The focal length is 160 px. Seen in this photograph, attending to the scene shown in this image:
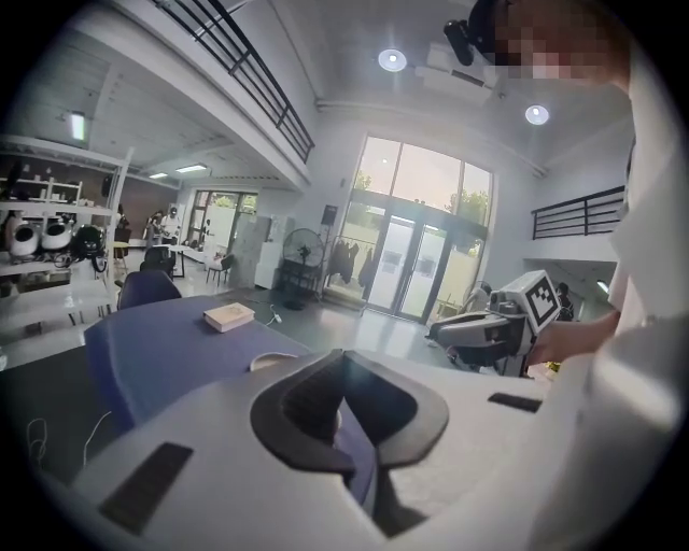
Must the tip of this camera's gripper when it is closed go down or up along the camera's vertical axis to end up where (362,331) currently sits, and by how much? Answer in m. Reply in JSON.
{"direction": "down", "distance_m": 0.980}

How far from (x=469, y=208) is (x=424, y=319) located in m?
3.076

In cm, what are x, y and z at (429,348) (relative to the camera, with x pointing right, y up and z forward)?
(156.2, -138.3, 259.4)

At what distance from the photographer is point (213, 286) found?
3.248m

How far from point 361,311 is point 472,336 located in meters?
3.475

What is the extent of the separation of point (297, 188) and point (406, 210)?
2.607m

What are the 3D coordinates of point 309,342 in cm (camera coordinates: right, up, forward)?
(-43.5, -92.3, 200.0)

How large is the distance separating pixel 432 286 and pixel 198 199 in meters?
8.183

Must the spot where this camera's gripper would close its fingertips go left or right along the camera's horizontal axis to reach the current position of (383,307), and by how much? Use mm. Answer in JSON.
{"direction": "right", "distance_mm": 996}

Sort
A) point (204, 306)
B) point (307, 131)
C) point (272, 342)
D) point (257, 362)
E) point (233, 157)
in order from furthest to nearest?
point (307, 131) → point (233, 157) → point (204, 306) → point (272, 342) → point (257, 362)

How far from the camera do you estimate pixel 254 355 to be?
577 mm

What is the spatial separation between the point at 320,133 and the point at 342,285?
4.070 meters

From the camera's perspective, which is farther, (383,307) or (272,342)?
(383,307)

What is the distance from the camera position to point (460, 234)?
3448 millimetres

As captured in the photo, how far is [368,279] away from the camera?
382.1cm

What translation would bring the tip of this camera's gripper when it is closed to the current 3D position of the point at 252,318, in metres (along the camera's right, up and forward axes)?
(-0.511, -0.203, 0.710)

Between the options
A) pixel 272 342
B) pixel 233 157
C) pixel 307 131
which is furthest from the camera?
pixel 307 131

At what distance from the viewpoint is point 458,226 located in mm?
3438

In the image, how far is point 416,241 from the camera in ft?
11.993

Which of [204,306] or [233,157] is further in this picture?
[233,157]

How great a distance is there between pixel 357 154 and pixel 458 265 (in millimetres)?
3678

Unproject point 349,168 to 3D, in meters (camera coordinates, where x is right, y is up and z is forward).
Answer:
(0.156, 2.507, 3.530)

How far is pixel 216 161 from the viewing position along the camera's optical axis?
2.757 m

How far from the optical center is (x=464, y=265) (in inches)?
137.16

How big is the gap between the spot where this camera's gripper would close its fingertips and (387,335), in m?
3.011

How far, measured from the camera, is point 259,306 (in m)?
2.554

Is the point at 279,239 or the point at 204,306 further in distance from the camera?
the point at 279,239
